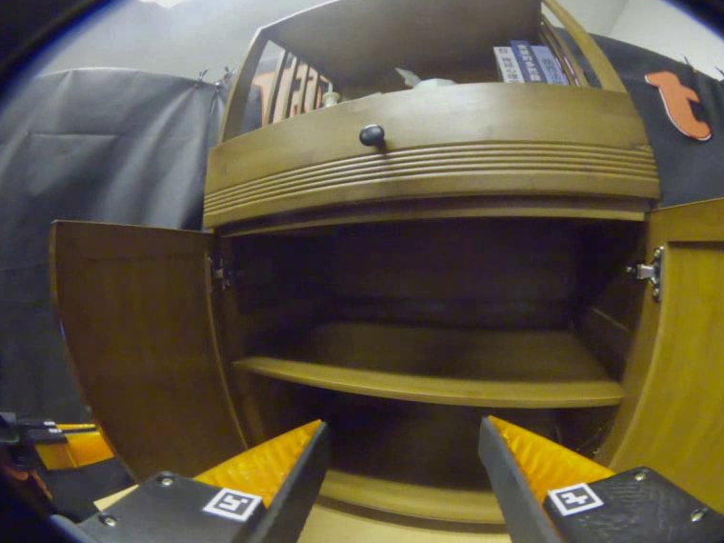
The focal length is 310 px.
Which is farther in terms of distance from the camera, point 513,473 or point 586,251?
point 586,251

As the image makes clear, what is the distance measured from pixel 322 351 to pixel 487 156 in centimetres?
35.2

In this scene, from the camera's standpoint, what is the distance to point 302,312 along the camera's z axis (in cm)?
58.2

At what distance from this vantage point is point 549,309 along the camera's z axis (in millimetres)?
474

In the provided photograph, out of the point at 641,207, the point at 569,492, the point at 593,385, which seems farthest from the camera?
the point at 593,385

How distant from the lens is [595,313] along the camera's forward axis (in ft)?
1.039

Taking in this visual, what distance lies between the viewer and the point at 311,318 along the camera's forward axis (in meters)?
0.602

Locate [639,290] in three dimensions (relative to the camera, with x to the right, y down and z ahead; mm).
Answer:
(238, 11, 182)

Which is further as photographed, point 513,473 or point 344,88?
point 344,88

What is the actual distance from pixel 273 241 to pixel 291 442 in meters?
0.455

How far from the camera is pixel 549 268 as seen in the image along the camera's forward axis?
0.477 m

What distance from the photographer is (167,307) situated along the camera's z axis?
336 millimetres

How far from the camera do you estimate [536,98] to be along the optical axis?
0.204m

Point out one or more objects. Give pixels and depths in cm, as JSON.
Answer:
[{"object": "cabinet", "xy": [430, 234], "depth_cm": 57.7}]

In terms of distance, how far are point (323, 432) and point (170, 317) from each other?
1.023ft

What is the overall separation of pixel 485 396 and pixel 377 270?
0.421 meters

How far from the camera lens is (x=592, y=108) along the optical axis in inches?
7.05

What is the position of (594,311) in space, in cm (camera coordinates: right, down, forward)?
(31.3, 5.6, 32.1)
